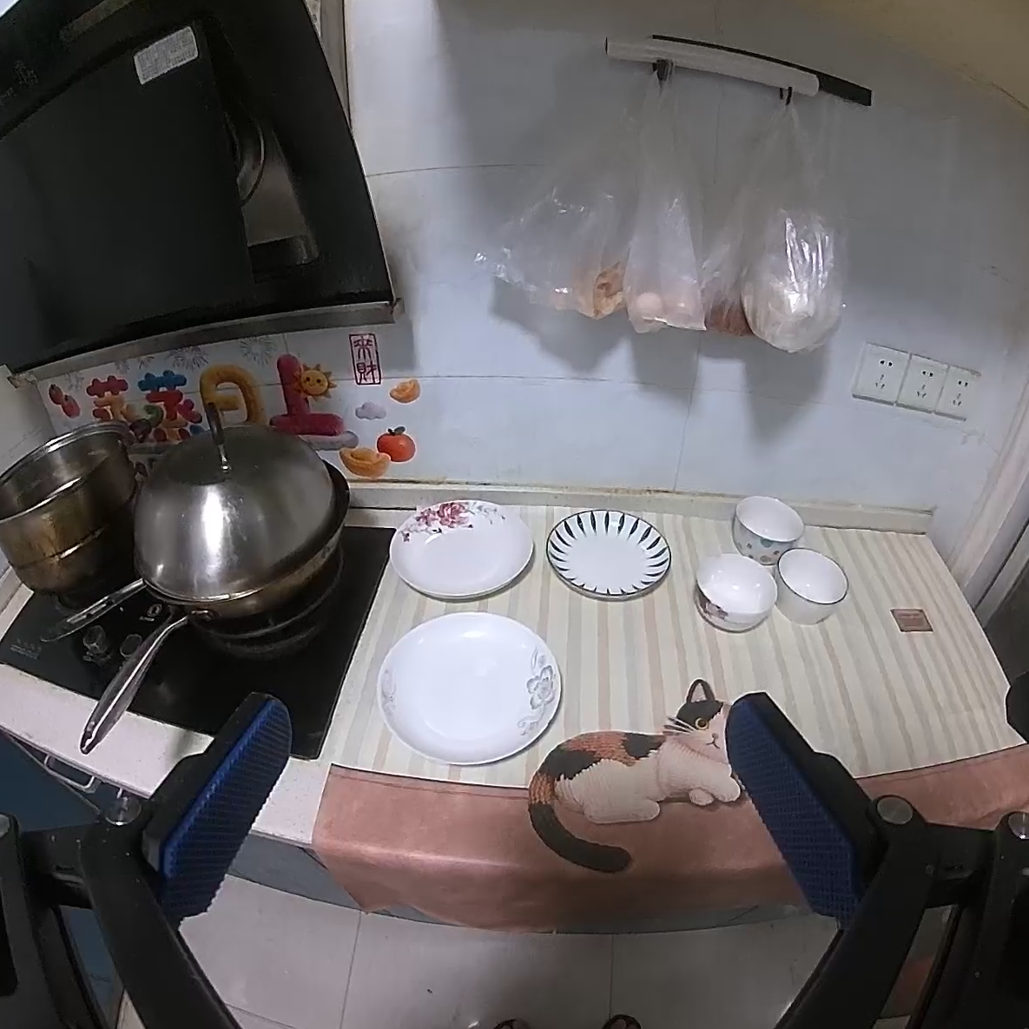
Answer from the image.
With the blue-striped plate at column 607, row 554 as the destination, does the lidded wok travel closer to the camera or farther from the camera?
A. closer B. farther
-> B.
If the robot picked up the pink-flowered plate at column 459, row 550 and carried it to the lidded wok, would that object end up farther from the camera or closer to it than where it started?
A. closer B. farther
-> A.
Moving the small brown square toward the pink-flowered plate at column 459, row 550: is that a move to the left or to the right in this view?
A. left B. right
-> A.
